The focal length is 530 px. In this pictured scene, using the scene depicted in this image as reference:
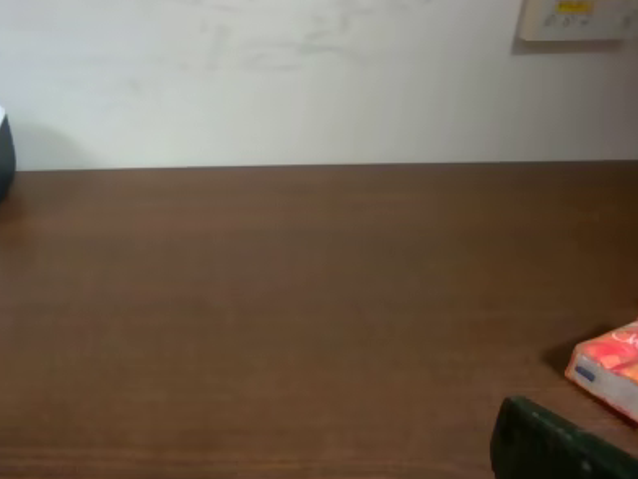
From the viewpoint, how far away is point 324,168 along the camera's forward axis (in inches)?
25.10

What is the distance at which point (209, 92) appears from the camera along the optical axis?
0.576 m

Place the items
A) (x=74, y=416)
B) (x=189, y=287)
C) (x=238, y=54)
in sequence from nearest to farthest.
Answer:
(x=74, y=416) → (x=189, y=287) → (x=238, y=54)

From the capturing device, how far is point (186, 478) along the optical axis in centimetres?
27.1

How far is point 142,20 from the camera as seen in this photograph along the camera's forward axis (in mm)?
525

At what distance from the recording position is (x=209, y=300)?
401mm

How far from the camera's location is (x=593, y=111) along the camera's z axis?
671 millimetres

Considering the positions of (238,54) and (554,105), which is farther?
(554,105)

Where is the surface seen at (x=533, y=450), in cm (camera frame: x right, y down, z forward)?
(3.3, 3.3, 9.0)

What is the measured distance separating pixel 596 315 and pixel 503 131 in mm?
298

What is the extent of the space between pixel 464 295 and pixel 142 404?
0.853 ft

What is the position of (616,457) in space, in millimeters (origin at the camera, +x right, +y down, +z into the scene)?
(39, 29, 77)

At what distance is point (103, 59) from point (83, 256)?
234 millimetres

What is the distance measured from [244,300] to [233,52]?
29.5 cm

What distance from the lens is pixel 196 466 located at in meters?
0.277

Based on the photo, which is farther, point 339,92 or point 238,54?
point 339,92

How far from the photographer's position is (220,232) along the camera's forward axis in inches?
19.30

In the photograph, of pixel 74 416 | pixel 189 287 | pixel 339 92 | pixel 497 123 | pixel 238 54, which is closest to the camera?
pixel 74 416

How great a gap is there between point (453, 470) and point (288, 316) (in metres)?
0.150

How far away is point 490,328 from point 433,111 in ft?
1.029

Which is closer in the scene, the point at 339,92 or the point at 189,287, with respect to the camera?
the point at 189,287

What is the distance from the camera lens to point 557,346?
393mm

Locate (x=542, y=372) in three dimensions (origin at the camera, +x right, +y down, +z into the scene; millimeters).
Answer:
(142, 86, 370)
